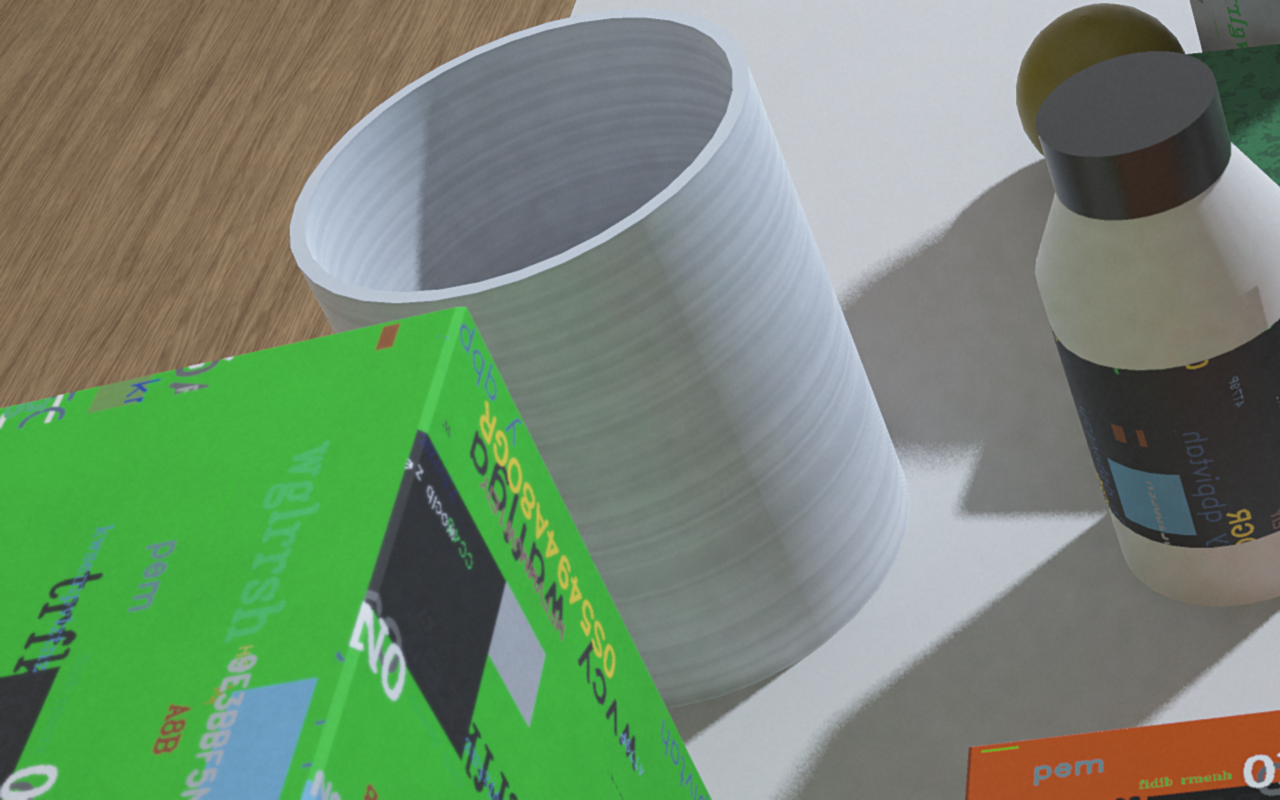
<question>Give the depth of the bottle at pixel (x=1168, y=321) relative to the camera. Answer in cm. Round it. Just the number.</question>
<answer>39</answer>
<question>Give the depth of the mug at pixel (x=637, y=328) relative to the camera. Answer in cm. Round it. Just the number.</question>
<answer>40</answer>
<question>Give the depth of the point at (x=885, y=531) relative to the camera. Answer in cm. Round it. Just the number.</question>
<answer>46</answer>
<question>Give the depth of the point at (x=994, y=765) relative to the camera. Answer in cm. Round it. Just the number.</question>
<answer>36</answer>
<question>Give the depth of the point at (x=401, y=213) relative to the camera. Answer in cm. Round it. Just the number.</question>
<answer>47</answer>
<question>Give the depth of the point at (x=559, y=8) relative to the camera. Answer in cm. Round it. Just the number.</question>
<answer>245</answer>
